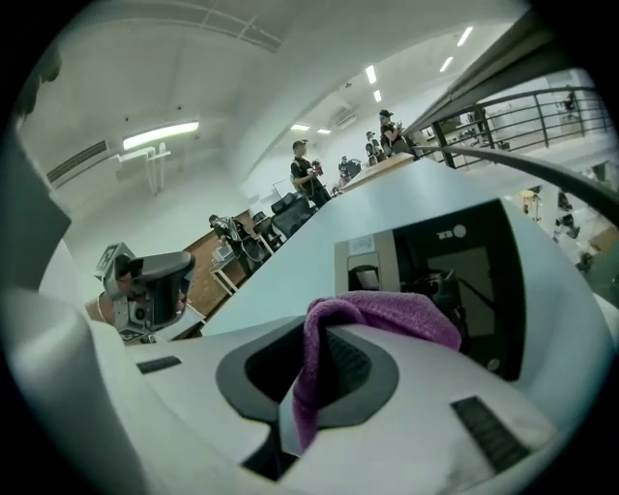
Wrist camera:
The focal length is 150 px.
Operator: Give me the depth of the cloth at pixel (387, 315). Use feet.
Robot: 0.3
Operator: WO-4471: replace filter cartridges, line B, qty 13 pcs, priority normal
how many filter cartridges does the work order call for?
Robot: The work order calls for 13 pcs.
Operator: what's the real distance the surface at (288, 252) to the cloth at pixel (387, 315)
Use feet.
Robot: 1.8
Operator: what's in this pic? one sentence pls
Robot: A tilted fisheye view of a purple cloth hanging over a dark opening in a pale gripper, next to a machine with a black front panel, with people in dark clothes in the background.
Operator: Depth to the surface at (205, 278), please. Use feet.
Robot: 8.9
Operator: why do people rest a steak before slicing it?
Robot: Resting lets the juices settle back into the meat so less runs out when it's cut.
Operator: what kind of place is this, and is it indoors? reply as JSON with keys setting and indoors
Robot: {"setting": "large white-walled workspace with ceiling lights and a railing", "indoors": true}
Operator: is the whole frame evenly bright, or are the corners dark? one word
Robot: Dark
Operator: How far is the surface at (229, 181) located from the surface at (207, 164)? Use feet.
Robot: 2.5
